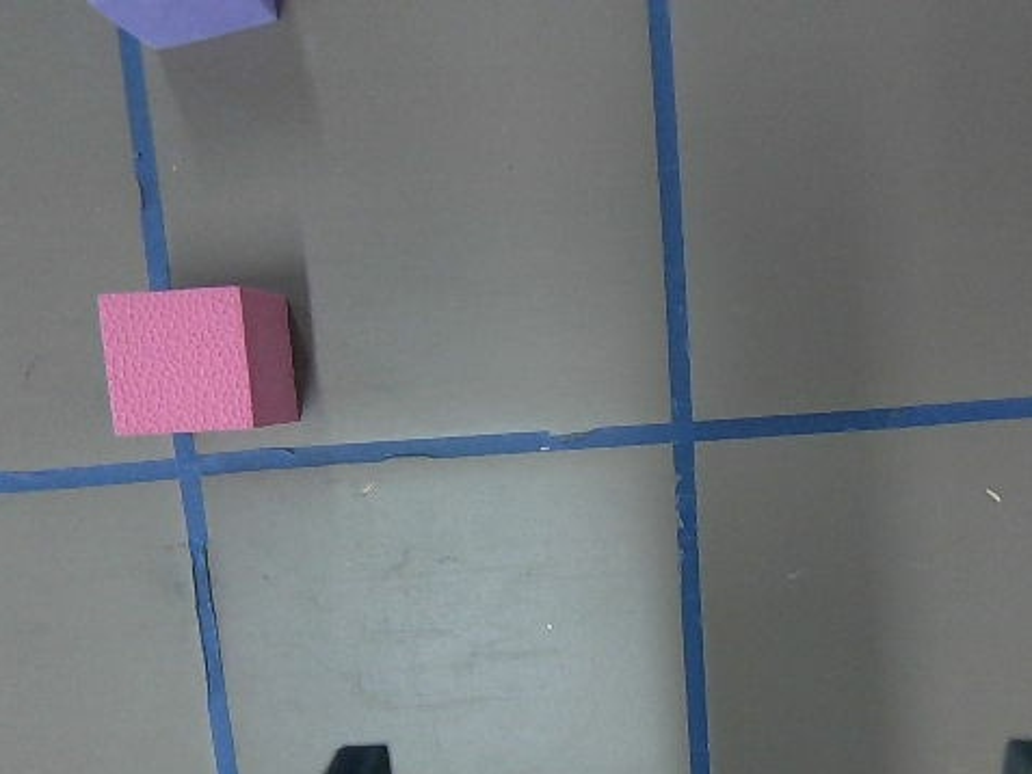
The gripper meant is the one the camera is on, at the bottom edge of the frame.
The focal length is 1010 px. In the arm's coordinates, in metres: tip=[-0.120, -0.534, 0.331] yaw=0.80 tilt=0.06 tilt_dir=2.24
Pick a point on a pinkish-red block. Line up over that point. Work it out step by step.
Pinkish-red block: pixel (200, 357)
Going straight down, the gripper lands at: (658, 495)
Error right in the image ≈ -0.191 m
Error up in the image ≈ 0.069 m
Image right, in the arm's axes = (cos(yaw), sin(yaw)) = (cos(0.80), sin(0.80)) = (0.697, 0.717)
Image up, in the arm's axes = (-sin(yaw), cos(yaw)) = (-0.717, 0.697)
Move = error right * image right + error up * image up = -0.191 * (0.697, 0.717) + 0.069 * (-0.717, 0.697) = (-0.183, -0.089) m
New position = tip + move = (-0.120, -0.534) + (-0.183, -0.089) = (-0.303, -0.623) m
Length of the move = sqrt((-0.183)^2 + (-0.089)^2) = 0.203 m
Lined up before moving (within 0.02 m)? 0.203 >= 0.02, so no
